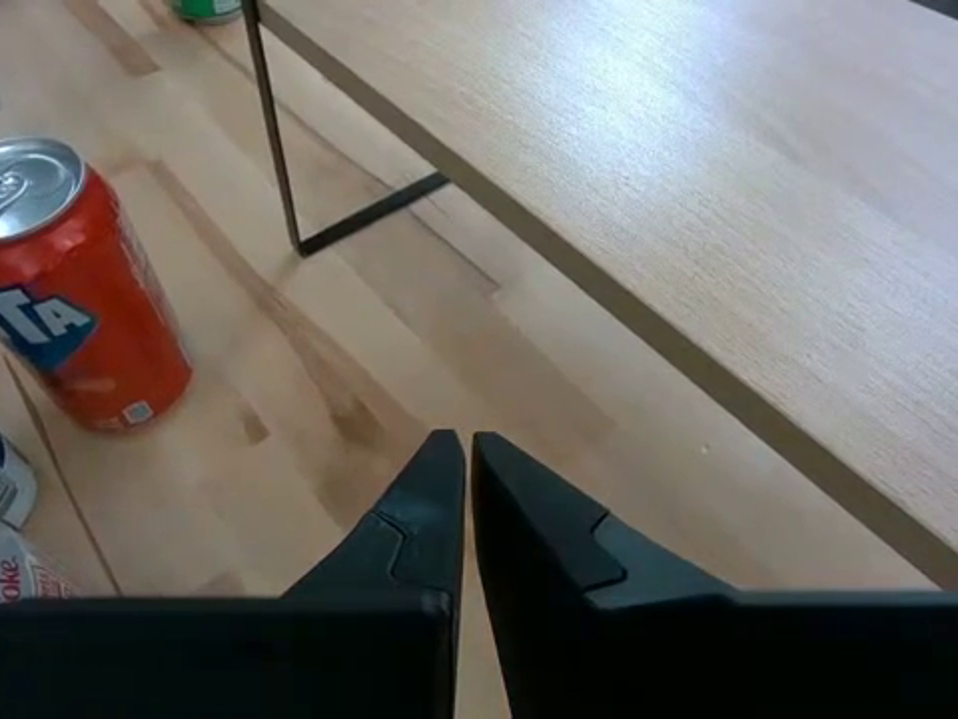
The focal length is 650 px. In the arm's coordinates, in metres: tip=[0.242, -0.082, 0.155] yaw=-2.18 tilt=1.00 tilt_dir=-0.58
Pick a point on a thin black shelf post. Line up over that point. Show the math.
Thin black shelf post: pixel (272, 120)
Spot straight below the gripper: (464, 671)
Error right in the picture ≈ -0.082 m
Error up in the picture ≈ 0.211 m
Picture right, in the arm's axes = (cos(yaw), sin(yaw)) = (cos(-2.18), sin(-2.18)) = (-0.572, -0.820)
Picture up, in the arm's axes = (-sin(yaw), cos(yaw)) = (0.820, -0.572)
Move = error right × picture right + error up × picture up = -0.082 × (-0.572, -0.820) + 0.211 × (0.820, -0.572) = (0.220, -0.053) m
Goal = tip + move = (0.242, -0.082) + (0.220, -0.053) = (0.462, -0.135) m
Distance to move = √(0.220² + (-0.053)²) = 0.226 m
Lined up before moving (within 0.02 m)? 0.226 ≥ 0.02, so no
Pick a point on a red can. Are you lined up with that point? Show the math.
Red can: pixel (52, 280)
Spot straight below the gripper: (464, 671)
Error right in the picture ≈ -0.139 m
Error up in the picture ≈ 0.101 m
Picture right, in the arm's axes = (cos(yaw), sin(yaw)) = (cos(-2.18), sin(-2.18)) = (-0.572, -0.820)
Picture up, in the arm's axes = (-sin(yaw), cos(yaw)) = (0.820, -0.572)
Move = error right × picture right + error up × picture up = -0.139 × (-0.572, -0.820) + 0.101 × (0.820, -0.572) = (0.162, 0.056) m
Goal = tip + move = (0.242, -0.082) + (0.162, 0.056) = (0.404, -0.026) m
Distance to move = √(0.162² + 0.056²) = 0.171 m
Lined up (within 0.02 m)? 0.171 ≥ 0.02, so no
